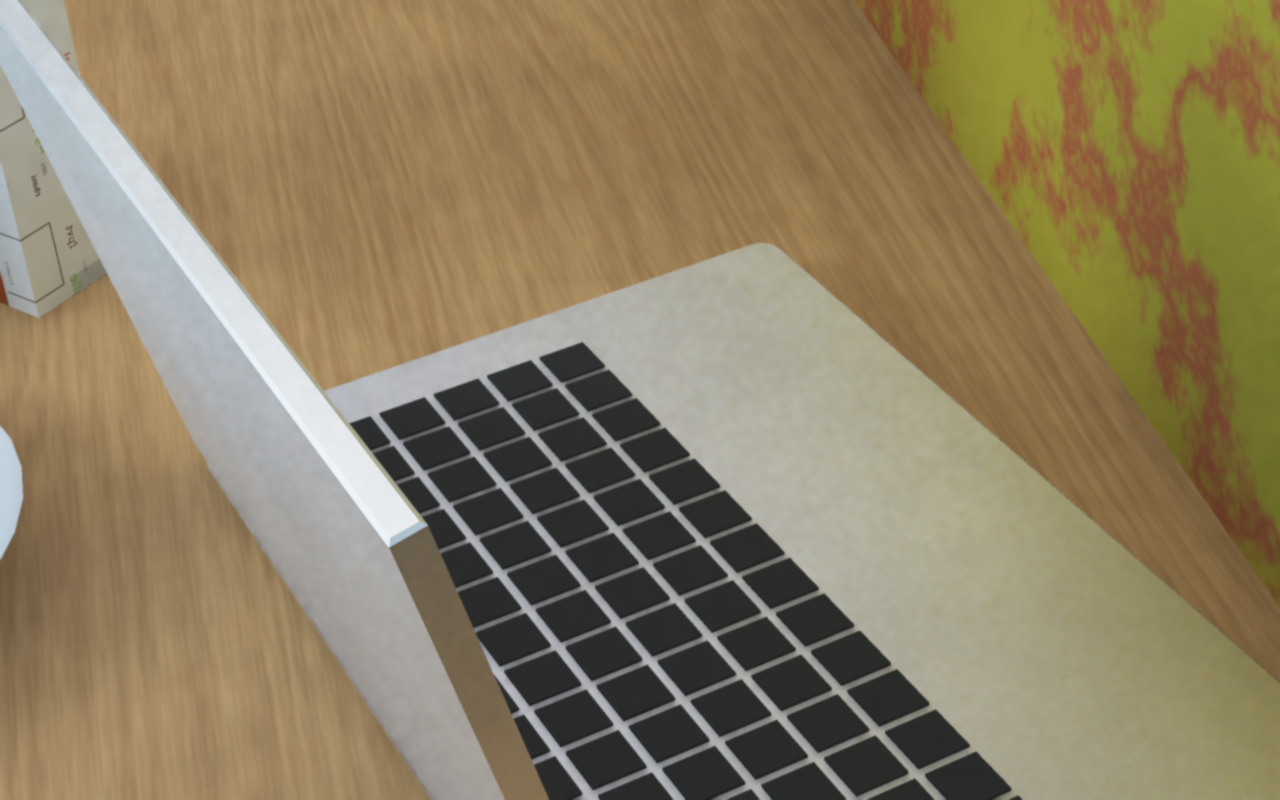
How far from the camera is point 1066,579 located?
0.706m

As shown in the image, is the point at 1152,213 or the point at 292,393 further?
the point at 1152,213

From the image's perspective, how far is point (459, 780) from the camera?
21.98 inches

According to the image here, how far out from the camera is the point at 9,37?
2.036 feet

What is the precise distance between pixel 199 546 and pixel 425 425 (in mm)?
80

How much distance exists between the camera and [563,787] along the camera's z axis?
0.650 m

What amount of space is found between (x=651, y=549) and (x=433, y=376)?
12.0 centimetres

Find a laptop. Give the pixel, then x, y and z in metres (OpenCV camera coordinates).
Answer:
(672, 538), at (0.010, 0.041, 0.731)

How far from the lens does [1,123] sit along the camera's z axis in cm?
83.4

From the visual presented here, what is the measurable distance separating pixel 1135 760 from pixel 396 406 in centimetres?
27.2

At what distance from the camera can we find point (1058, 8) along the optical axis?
0.797 m

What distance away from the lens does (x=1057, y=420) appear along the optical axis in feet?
2.587

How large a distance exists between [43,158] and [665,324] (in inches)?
8.77

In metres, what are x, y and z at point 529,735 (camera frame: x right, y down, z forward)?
(-0.030, 0.090, 0.667)

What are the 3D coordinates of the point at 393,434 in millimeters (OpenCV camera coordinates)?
(-78, 11, 785)

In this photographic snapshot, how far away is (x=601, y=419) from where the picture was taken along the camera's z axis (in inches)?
30.81

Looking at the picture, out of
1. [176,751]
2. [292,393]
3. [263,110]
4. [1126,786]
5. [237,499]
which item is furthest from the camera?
[263,110]
